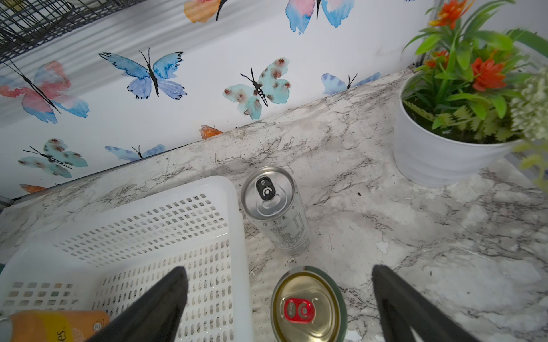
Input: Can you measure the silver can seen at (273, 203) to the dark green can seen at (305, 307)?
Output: 0.081m
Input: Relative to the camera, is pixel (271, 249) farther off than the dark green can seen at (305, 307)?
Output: yes
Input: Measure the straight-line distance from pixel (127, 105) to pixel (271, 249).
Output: 0.410m
